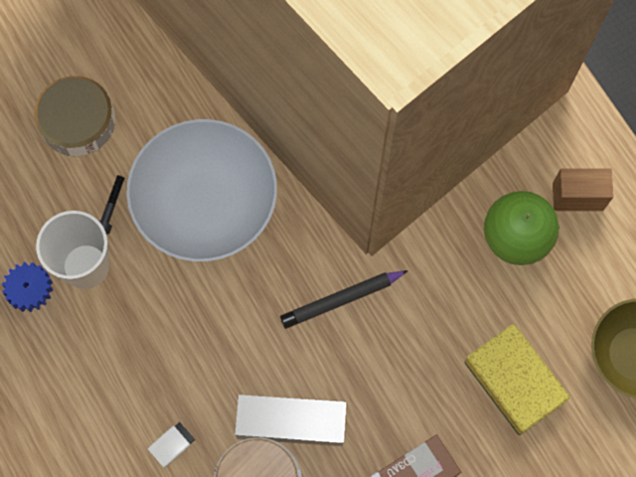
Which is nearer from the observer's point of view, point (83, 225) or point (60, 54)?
point (83, 225)

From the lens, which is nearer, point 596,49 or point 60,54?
point 60,54

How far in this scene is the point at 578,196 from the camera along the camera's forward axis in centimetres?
134.1

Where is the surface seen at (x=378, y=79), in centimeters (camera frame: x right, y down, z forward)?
(4.7, -12.4, 98.4)

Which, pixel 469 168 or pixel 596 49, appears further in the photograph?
pixel 596 49

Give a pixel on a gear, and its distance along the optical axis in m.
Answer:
[21, 289], 1.339 m

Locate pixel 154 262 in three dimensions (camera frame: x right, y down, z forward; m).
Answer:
(-0.177, 0.026, 1.367)

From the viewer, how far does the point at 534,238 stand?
1307mm

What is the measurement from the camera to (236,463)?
1.189 metres

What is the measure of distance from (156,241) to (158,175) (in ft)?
0.280

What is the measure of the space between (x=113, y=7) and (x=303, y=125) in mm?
359

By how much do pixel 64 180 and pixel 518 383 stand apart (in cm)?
53.9

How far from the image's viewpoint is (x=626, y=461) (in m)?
1.309

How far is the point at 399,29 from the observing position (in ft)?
3.268

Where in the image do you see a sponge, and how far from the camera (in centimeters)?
[516, 379], 130.4 centimeters

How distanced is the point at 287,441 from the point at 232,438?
0.059 metres

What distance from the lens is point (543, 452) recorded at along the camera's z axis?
1311 mm

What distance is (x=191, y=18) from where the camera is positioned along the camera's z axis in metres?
1.296

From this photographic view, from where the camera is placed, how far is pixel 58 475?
1.301 m
